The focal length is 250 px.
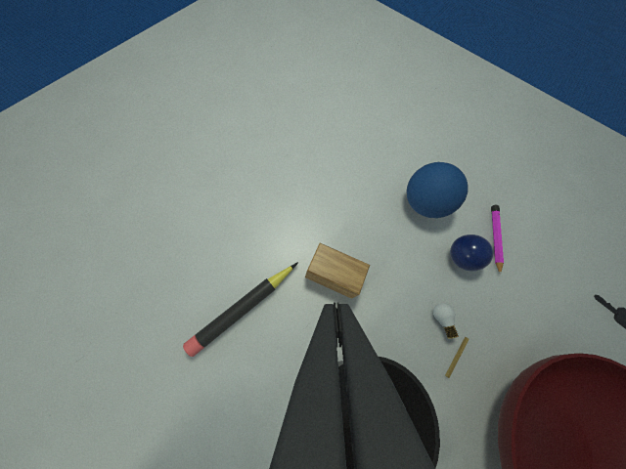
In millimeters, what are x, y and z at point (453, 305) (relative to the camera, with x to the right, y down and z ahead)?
(162, 82, 294)

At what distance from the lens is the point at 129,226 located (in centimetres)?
29.3

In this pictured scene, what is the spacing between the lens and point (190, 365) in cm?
25.0

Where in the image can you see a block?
(337, 271)

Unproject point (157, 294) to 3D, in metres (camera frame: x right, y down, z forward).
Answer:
(-0.165, 0.064, 0.270)

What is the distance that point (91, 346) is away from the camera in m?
0.248

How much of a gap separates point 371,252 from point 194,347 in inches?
8.39

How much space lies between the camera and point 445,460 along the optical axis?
24.1cm

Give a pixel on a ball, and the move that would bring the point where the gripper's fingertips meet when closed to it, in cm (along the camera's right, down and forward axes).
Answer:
[471, 252], offset (16.0, -2.5, 12.6)

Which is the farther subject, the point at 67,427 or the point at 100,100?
the point at 100,100

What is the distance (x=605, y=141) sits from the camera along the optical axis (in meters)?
0.409

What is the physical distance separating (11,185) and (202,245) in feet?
0.781

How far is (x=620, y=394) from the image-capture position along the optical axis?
24.8 centimetres

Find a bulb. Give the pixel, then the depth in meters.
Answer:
[446,319], 0.269 meters

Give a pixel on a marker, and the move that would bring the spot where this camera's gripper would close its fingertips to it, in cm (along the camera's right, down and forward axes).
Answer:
(234, 313), offset (-9.3, 3.4, 10.4)

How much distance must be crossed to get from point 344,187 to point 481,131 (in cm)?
24.6

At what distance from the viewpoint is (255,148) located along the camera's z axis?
346 mm

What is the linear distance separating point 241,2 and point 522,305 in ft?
2.103

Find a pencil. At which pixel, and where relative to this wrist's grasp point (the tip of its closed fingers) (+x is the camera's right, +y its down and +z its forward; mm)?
(497, 237), offset (219, -41, 170)

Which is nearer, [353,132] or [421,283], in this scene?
[421,283]

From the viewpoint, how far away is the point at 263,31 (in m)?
0.429

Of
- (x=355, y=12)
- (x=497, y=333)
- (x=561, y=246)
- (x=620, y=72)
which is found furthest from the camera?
(x=620, y=72)

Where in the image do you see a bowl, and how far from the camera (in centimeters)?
(565,415), 26.0 centimeters
